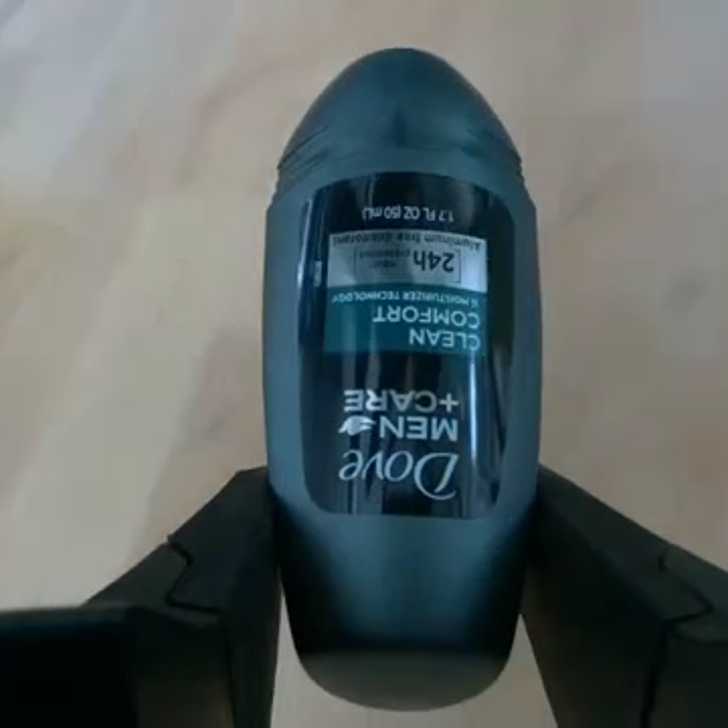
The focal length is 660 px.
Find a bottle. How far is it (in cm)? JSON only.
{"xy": [401, 243], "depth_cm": 9.0}
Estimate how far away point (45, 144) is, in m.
0.264
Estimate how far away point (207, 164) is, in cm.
23.2
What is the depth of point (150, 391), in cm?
19.6
